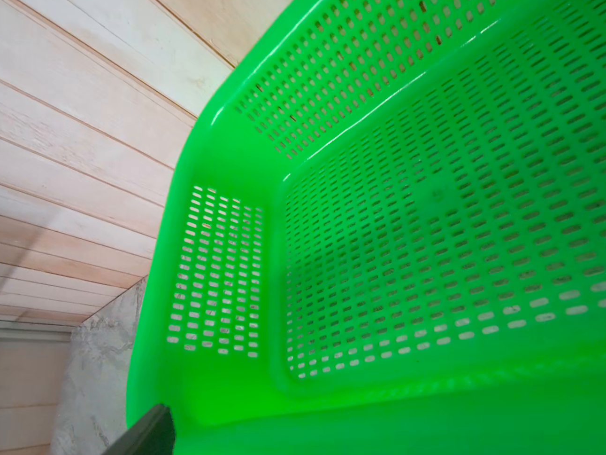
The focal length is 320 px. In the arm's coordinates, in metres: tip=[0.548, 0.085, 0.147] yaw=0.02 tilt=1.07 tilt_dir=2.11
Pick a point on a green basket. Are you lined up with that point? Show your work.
Green basket: pixel (466, 278)
Spot straight below the gripper: (435, 403)
Gap right in the picture ≈ 0.024 m
Gap up in the picture ≈ 0.059 m
Picture right, in the arm's axes = (cos(yaw), sin(yaw)) = (cos(0.02), sin(0.02)) = (1.000, 0.020)
Picture up, in the arm's axes = (-sin(yaw), cos(yaw)) = (-0.020, 1.000)
Move = gap right × picture right + gap up × picture up = 0.024 × (1.000, 0.020) + 0.059 × (-0.020, 1.000) = (0.023, 0.059) m
Target = tip + move = (0.548, 0.085) + (0.023, 0.059) = (0.571, 0.144) m
Distance to move = √(0.023² + 0.059²) = 0.063 m
Lined up (within 0.02 m)? 0.063 ≥ 0.02, so no
